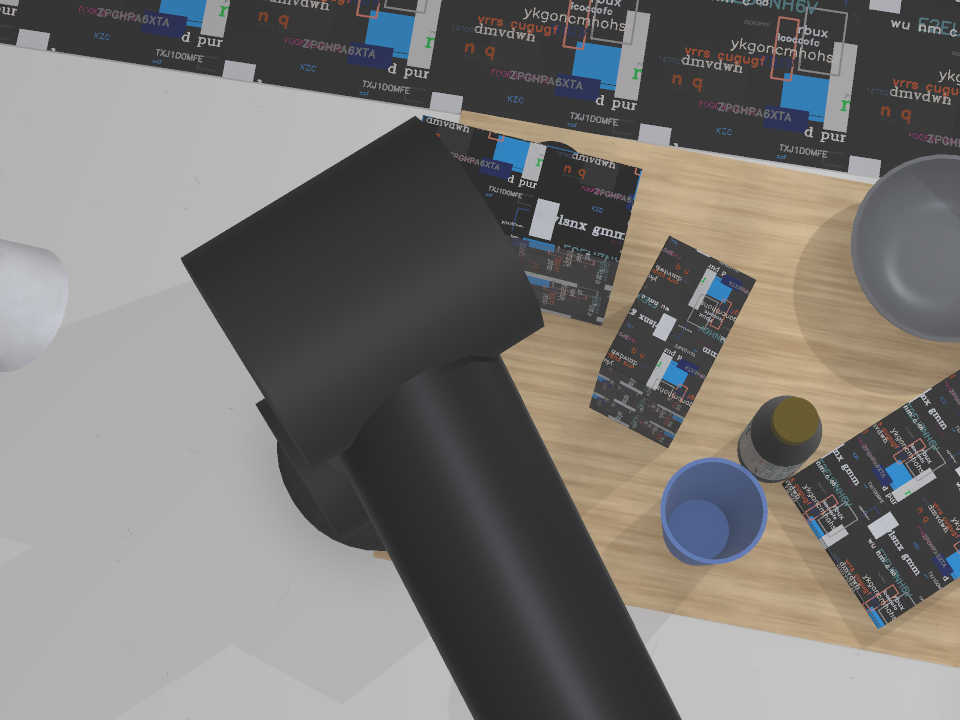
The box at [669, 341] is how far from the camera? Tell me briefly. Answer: I'd say 1.39 m.
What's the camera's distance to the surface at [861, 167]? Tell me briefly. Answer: 2.43 m.
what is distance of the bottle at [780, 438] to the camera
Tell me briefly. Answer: About 1.41 m from the camera.
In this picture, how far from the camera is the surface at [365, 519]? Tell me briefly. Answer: Approximately 1.40 m.
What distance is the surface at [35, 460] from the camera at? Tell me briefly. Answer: About 1.53 m from the camera.
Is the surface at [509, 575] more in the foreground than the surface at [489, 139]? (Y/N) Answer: Y
